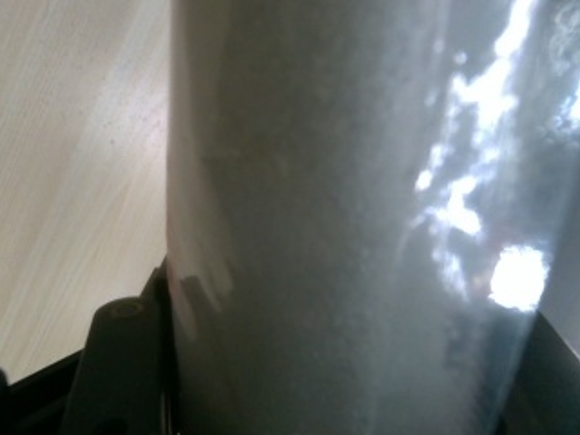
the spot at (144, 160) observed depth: 25.0 cm
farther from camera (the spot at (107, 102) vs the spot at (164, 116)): The spot at (164, 116)
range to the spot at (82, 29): 18.3 cm
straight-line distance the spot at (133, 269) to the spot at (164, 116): 11.6 cm
